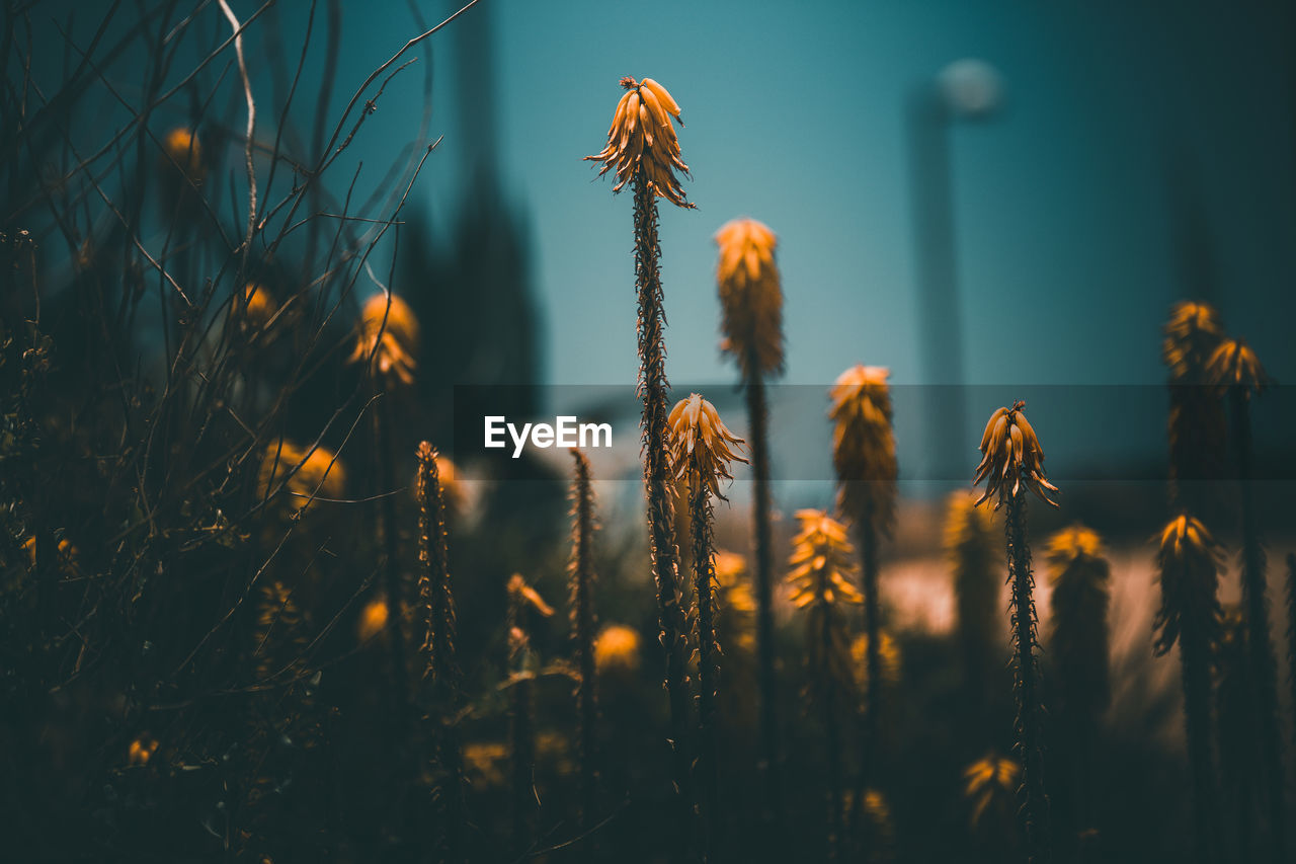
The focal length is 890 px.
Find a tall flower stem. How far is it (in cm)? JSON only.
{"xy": [658, 479], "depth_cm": 60.9}
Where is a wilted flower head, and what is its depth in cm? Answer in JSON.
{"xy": [1079, 619], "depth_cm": 89.2}
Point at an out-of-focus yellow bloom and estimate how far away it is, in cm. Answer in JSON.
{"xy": [865, 445], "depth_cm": 82.8}
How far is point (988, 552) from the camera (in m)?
1.100
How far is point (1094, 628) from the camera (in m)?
0.895
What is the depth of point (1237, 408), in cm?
74.2
